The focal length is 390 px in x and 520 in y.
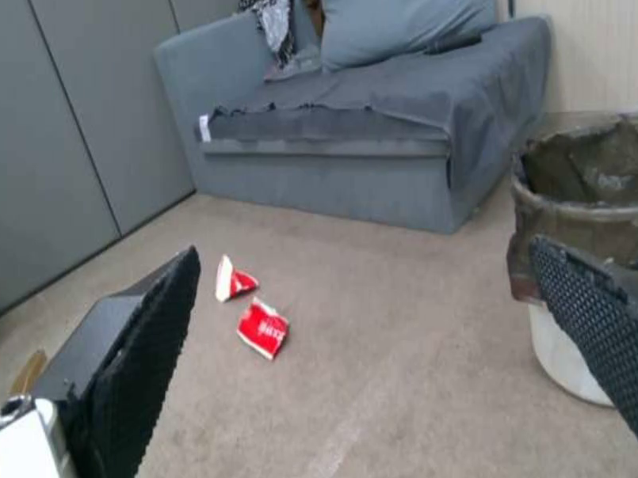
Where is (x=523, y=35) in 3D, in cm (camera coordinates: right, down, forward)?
(63.5, -47.6, 118.4)

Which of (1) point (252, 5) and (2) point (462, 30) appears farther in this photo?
(1) point (252, 5)

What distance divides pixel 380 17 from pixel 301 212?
0.618 m

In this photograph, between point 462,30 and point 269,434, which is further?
point 462,30

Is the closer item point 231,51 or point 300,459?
point 300,459

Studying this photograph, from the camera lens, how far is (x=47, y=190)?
1468mm

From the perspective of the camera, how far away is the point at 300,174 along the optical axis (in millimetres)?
1327

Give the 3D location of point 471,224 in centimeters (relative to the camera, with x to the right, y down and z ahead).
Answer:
(40.7, -2.9, 102.8)

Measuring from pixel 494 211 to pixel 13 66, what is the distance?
162.7 centimetres

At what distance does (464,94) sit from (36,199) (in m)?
1.496

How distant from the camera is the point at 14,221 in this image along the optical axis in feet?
4.622

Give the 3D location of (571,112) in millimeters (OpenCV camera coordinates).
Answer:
(945, -355, 1423)

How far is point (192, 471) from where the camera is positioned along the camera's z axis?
2.207 ft

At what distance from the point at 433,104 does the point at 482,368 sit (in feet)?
1.541

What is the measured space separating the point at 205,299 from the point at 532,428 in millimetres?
819

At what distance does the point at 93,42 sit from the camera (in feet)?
5.021

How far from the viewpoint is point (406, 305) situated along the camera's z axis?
85.3cm

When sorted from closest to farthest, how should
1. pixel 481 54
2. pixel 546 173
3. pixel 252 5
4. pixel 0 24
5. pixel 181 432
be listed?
pixel 546 173 < pixel 181 432 < pixel 481 54 < pixel 0 24 < pixel 252 5

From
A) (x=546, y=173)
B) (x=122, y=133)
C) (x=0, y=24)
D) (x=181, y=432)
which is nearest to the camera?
(x=546, y=173)

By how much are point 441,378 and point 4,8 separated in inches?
64.77

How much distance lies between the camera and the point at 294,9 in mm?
1827

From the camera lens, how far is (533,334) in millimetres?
640

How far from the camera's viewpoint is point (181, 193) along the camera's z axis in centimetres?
182.9
